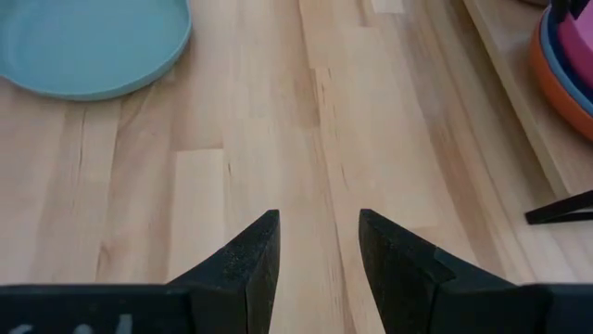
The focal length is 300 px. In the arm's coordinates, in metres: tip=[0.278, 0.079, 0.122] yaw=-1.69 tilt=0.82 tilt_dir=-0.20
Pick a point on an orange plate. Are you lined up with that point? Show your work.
Orange plate: pixel (544, 65)
Where the gripper would land if lowered vertically: (293, 269)
Gap right in the image: about 0.208 m
Gap up in the image: about 0.162 m
Image right, in the arm's axes = (cos(yaw), sin(yaw)) = (cos(-1.69), sin(-1.69)) = (-0.119, -0.993)
Image up, in the arm's axes = (-sin(yaw), cos(yaw)) = (0.993, -0.119)
Move = gap right * image right + gap up * image up = 0.208 * (-0.119, -0.993) + 0.162 * (0.993, -0.119) = (0.136, -0.226) m
Goal = tip + move = (0.278, 0.079) + (0.136, -0.226) = (0.414, -0.147) m
Length of the move = sqrt(0.136^2 + (-0.226)^2) = 0.264 m
Lined up (within 0.02 m)? 0.264 >= 0.02, so no
